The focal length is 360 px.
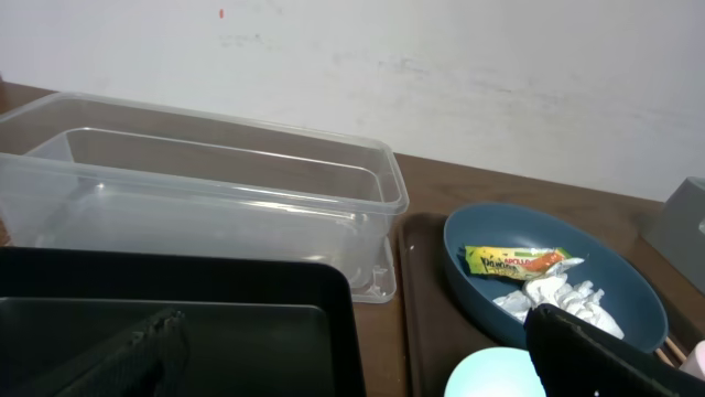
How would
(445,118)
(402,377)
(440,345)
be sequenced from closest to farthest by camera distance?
1. (402,377)
2. (440,345)
3. (445,118)

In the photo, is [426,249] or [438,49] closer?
[426,249]

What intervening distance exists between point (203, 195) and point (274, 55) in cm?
35.9

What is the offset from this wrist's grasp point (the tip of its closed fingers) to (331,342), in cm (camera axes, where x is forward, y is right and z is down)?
(18.5, -1.8, 7.9)

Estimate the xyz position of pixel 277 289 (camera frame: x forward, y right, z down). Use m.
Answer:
(0.296, -0.065, 0.075)

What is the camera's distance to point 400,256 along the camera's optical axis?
0.380 m

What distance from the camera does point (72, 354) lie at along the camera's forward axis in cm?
23.4

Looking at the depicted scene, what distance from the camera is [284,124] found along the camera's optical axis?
59.8 centimetres

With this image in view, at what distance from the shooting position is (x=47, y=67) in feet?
1.818

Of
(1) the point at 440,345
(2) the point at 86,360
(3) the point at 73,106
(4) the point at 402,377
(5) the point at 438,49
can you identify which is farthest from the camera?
(5) the point at 438,49

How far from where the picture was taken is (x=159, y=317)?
0.279 feet

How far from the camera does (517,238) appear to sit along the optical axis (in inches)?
16.53

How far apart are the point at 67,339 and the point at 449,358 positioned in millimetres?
279

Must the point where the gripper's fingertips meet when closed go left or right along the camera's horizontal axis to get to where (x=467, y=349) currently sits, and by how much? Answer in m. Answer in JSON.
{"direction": "right", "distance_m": 0.095}

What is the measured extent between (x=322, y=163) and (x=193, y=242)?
15.6 cm

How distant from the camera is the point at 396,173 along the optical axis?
1.046 ft

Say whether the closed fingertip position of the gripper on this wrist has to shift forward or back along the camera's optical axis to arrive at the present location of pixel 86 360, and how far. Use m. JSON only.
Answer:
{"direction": "back", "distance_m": 0.032}

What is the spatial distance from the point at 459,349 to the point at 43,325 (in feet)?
1.021

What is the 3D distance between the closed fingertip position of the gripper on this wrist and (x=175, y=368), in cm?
4.7

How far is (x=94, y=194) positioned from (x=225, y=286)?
0.115 meters

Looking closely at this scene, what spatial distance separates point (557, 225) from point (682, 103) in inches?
15.07

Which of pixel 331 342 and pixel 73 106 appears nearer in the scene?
pixel 331 342

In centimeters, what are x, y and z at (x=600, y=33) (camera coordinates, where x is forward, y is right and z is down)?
(52.2, 36.2, -24.3)

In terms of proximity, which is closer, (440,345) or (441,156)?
(440,345)

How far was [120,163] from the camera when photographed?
368 mm

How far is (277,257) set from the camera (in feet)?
0.989

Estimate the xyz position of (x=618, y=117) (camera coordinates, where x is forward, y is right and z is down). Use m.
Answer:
(0.585, 0.434, -0.134)
